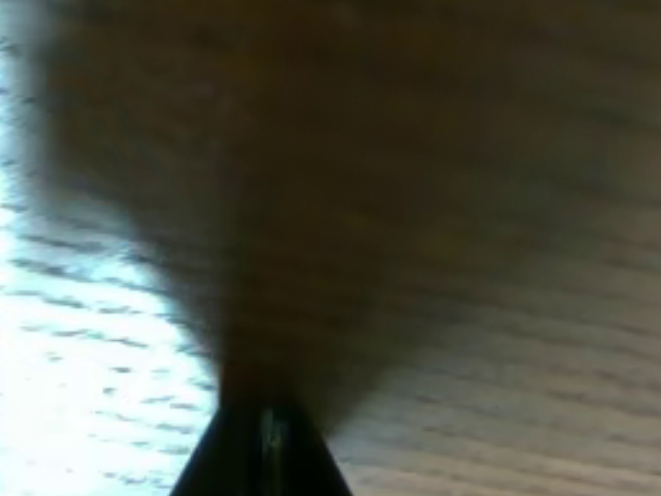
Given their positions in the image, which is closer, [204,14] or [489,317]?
[204,14]

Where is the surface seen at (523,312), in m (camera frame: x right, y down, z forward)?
(0.020, 0.006, 0.091)

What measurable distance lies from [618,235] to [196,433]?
0.050 m

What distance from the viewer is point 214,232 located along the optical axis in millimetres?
82

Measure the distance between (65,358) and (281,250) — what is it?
0.027m

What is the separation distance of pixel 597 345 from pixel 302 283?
33 millimetres

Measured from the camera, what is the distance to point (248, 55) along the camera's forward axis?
72 millimetres

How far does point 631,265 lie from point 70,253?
5.7 cm

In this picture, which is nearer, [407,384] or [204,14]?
[204,14]

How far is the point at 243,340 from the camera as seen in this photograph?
0.090 meters

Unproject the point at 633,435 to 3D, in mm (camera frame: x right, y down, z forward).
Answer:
(34, 21, 102)

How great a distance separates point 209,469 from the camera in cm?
7.7

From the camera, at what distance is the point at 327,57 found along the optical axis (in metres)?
0.073

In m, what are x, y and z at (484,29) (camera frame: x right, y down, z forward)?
(0.013, -0.019, 0.073)

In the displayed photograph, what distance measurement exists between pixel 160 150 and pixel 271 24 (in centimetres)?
1.6

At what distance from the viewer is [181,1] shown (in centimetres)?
6.9

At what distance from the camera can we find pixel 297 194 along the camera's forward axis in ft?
0.264

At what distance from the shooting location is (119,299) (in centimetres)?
8.6

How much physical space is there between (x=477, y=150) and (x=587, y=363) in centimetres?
3.0

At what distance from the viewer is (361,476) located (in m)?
0.103
